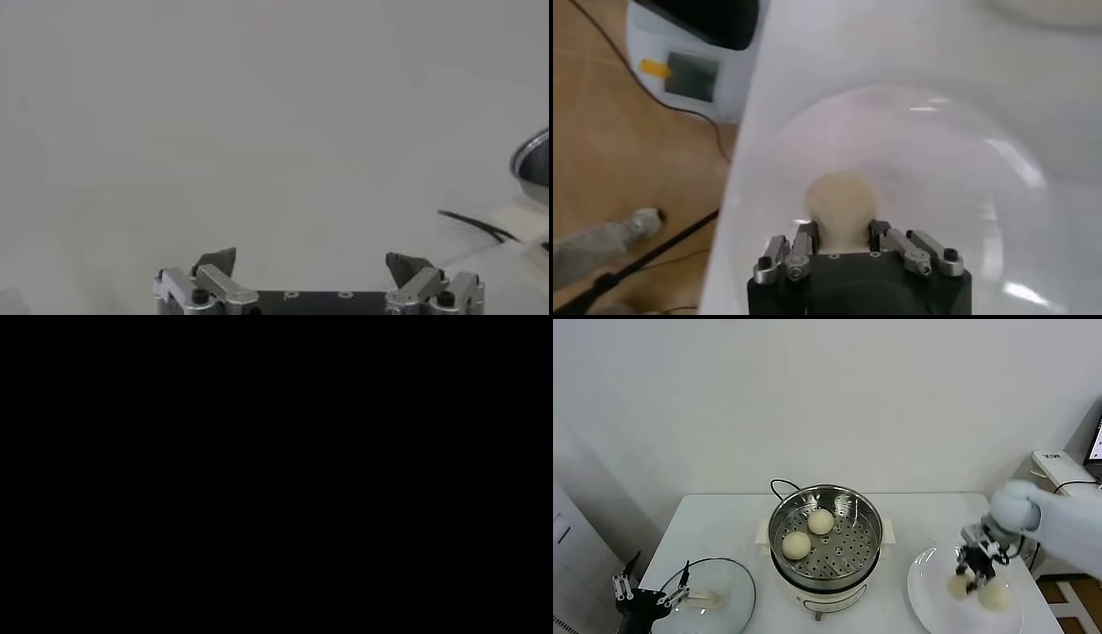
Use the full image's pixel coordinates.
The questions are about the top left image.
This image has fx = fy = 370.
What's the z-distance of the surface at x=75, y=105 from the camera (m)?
Estimated at 0.654 m.
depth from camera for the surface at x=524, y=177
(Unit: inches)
Somewhere near 15.5 in.
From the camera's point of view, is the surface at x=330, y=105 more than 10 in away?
Yes.
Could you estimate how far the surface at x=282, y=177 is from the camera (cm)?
I'd estimate 66.1 cm.
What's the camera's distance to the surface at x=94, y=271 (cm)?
Around 69.8 cm.
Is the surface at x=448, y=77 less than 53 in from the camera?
Yes.
